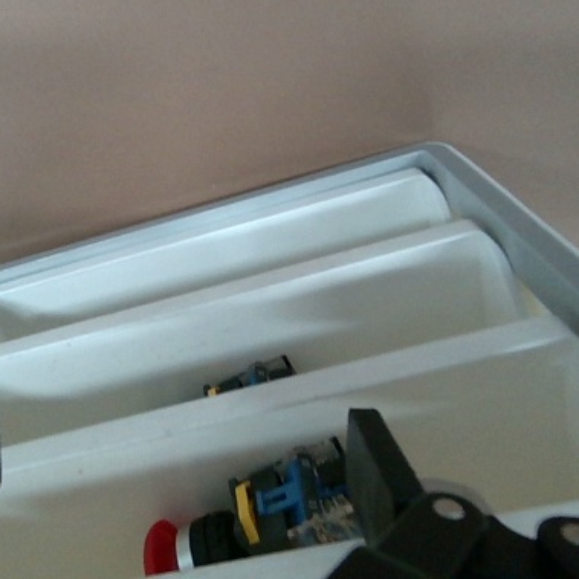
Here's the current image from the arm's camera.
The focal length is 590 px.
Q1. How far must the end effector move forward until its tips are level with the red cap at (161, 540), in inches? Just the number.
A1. 1.6

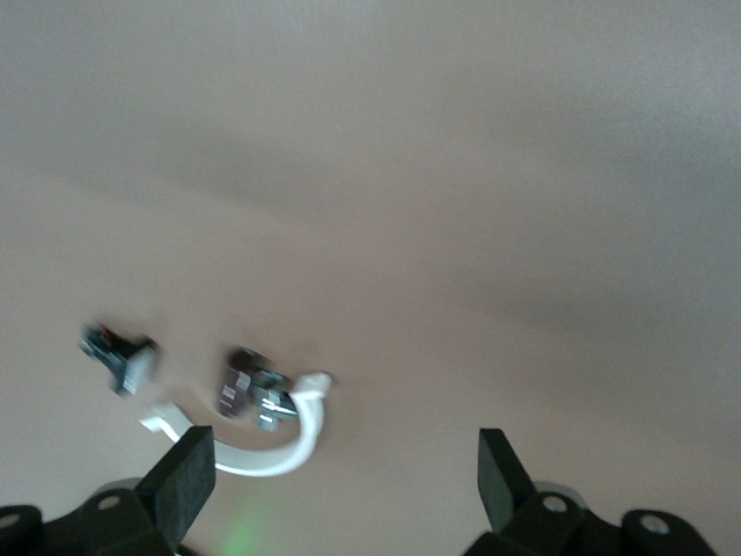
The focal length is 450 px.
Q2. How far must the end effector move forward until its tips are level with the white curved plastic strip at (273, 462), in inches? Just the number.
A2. 10.5

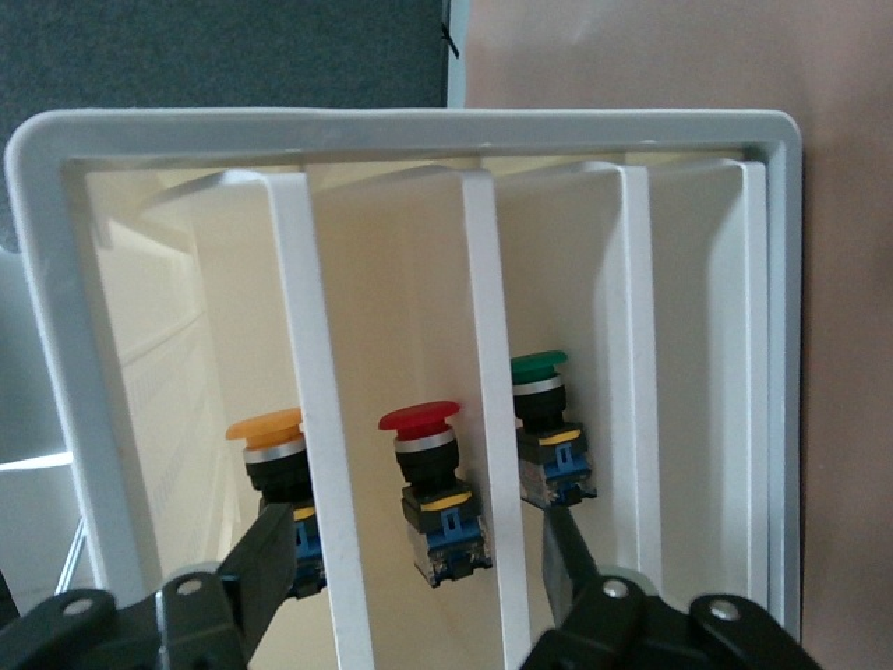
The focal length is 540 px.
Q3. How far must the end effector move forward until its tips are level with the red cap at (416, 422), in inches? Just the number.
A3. 3.2

